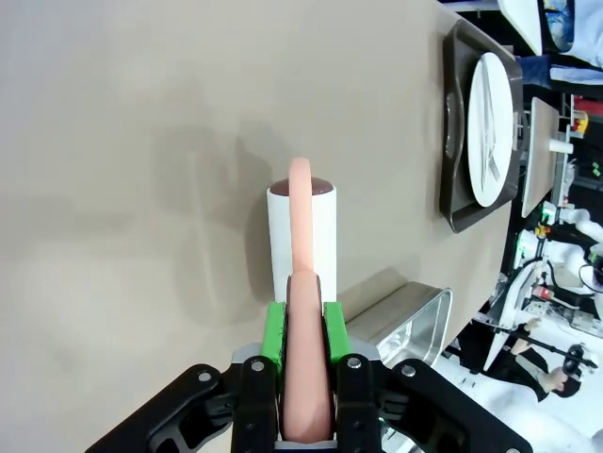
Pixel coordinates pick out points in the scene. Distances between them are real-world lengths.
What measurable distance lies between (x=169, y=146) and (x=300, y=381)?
146 mm

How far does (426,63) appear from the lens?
1.115ft

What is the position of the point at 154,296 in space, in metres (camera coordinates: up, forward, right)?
(-0.041, 0.199, -0.091)

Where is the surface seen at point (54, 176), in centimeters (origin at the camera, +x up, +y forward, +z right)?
(2.9, 14.4, -12.7)

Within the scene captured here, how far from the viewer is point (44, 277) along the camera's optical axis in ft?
0.491

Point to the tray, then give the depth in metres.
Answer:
(457, 113), 0.389 metres

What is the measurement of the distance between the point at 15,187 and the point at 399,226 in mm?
349

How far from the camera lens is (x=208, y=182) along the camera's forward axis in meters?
0.208

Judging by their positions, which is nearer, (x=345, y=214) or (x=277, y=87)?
(x=277, y=87)

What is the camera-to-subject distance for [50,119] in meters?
0.135

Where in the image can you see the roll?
(284, 237)

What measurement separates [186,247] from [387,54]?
253 mm

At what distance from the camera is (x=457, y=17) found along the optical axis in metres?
0.375

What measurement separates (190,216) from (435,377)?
0.539 ft

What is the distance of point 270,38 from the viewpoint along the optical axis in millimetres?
209

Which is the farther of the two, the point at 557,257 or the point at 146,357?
the point at 557,257

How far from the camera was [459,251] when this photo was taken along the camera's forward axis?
1.715 feet

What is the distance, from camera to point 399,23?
11.53 inches

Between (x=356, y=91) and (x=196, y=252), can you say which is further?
(x=356, y=91)
